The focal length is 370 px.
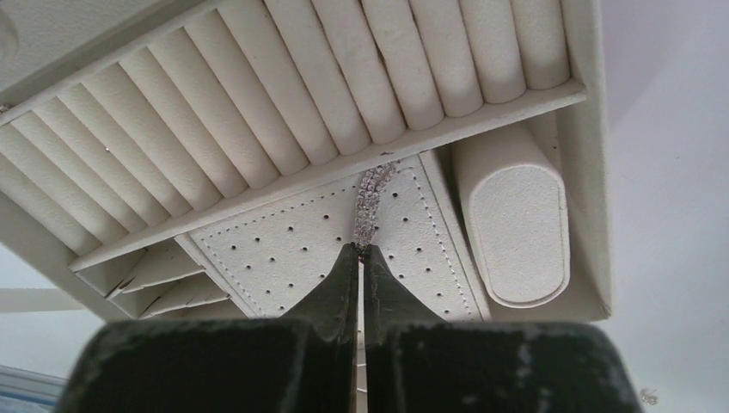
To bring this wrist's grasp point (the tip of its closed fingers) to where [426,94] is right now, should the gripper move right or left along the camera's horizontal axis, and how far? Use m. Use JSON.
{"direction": "right", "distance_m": 0.021}

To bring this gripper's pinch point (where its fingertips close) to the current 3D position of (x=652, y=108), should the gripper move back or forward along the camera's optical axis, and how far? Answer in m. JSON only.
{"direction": "forward", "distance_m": 0.035}

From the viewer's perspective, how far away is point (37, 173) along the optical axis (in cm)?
14.7

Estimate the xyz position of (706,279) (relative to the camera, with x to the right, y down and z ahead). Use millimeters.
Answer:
(233, 49, 251)

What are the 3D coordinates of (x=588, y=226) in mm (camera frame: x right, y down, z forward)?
(87, 7, 143)

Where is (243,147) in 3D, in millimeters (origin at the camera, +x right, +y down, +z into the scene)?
(-45, -22, 136)

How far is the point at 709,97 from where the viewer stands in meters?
0.179

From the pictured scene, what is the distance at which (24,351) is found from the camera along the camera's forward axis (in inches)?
14.53

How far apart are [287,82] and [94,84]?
66 mm

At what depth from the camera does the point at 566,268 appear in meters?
0.139

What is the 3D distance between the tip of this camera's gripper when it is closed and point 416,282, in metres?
0.031

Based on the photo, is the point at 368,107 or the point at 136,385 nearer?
the point at 136,385

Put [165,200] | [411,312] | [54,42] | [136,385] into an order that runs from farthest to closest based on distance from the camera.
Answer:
1. [165,200]
2. [54,42]
3. [411,312]
4. [136,385]

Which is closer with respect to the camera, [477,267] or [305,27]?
[305,27]

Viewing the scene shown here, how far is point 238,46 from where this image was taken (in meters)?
0.117

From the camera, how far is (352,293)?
0.094 metres

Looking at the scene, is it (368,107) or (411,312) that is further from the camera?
(368,107)

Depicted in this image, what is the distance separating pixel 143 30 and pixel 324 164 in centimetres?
6.7

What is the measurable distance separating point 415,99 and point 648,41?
127mm

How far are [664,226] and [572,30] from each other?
0.189 meters

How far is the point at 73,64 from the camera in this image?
108mm

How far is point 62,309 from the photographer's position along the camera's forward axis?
0.532ft

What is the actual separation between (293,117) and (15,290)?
0.447 ft

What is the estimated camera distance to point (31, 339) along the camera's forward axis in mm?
355

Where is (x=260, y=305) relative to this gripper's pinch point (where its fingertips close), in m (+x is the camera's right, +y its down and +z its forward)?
(-0.050, 0.029, 0.027)

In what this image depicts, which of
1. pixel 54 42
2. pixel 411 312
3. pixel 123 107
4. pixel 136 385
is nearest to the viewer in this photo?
pixel 136 385

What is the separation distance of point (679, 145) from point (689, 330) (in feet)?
0.587
